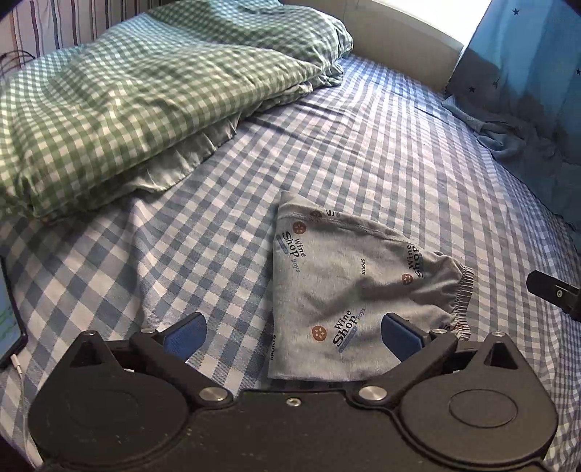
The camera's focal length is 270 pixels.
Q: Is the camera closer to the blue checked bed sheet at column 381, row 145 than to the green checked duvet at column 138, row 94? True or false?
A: False
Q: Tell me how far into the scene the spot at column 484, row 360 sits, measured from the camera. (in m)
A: ~0.069 m
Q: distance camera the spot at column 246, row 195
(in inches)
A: ~15.1 in
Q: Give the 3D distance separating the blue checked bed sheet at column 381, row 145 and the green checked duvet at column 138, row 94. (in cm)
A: ~48.0 cm
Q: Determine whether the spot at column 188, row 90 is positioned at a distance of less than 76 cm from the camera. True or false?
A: True
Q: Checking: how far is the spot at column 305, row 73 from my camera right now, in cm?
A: ~49.9 cm
